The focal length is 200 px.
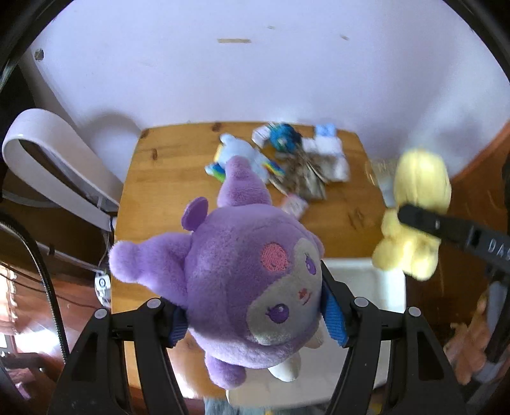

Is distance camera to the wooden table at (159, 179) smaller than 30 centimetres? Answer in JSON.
{"estimate": false}
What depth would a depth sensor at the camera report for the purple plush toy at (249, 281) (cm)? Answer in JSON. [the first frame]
{"estimate_cm": 7.9}
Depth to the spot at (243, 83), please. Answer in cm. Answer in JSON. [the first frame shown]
{"estimate_cm": 37.0}
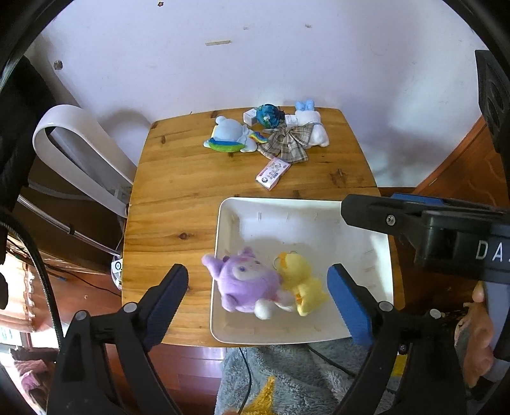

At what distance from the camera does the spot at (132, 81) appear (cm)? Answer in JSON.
{"estimate_cm": 36.4}
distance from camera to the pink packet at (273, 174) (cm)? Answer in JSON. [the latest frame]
{"estimate_cm": 42.7}
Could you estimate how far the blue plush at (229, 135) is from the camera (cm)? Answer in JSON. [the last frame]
{"estimate_cm": 42.9}
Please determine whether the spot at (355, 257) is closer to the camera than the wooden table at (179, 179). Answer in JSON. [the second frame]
{"estimate": true}
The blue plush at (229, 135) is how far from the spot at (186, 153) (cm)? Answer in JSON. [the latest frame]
{"estimate_cm": 12.8}
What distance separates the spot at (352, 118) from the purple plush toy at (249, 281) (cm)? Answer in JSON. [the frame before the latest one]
{"estimate_cm": 60.3}
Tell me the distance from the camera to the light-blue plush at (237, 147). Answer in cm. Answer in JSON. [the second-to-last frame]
{"estimate_cm": 35.9}
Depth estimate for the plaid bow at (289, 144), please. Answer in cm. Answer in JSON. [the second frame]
{"estimate_cm": 46.3}
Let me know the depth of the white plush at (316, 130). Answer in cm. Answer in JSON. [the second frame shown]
{"estimate_cm": 44.4}
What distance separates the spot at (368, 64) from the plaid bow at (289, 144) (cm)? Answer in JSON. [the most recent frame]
{"estimate_cm": 38.9}
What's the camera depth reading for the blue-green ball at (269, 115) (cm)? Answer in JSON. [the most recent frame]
{"estimate_cm": 47.2}
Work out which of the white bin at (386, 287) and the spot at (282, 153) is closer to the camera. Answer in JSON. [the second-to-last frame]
{"estimate": "white bin at (386, 287)"}
